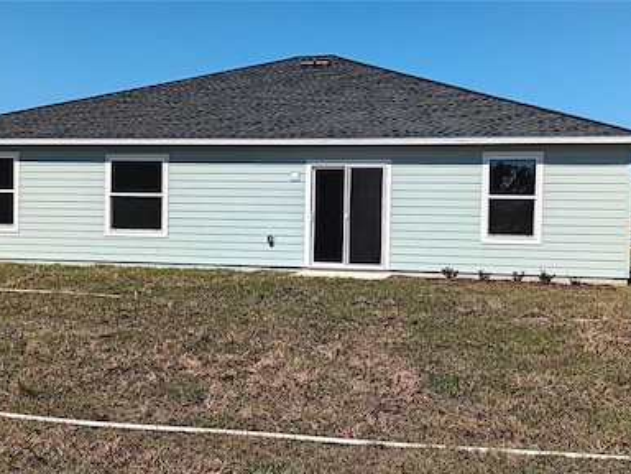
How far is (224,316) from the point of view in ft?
25.7

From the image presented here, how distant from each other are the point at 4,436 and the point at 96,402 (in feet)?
2.44

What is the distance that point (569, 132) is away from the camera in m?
11.6

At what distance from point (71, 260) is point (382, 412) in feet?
33.3

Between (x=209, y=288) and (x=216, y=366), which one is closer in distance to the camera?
(x=216, y=366)

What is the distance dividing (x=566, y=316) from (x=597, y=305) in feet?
4.07

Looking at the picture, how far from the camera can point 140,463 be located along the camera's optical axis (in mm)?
3707

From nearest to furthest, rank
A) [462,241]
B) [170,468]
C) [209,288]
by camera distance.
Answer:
[170,468] < [209,288] < [462,241]

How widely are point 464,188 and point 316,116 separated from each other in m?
3.12

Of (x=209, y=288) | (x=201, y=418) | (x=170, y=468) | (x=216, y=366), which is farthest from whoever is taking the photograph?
(x=209, y=288)

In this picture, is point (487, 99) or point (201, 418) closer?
point (201, 418)

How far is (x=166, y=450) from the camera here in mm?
3897

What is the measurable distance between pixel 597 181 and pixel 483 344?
6068mm

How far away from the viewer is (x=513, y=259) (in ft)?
39.3

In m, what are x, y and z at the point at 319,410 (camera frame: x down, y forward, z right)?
(1.04, 4.62, 0.03)

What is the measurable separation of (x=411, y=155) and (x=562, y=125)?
238 centimetres

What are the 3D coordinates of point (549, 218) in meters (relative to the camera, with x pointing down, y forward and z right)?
(-0.29, 11.81, 3.62)

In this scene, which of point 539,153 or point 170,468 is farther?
point 539,153

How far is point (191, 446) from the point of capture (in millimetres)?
3954

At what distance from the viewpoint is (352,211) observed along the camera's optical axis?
12.7 m

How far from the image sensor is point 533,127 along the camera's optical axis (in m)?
11.9

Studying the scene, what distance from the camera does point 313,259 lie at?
42.0ft

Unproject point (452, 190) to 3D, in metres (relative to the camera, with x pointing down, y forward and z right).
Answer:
(-0.75, 12.16, 2.18)
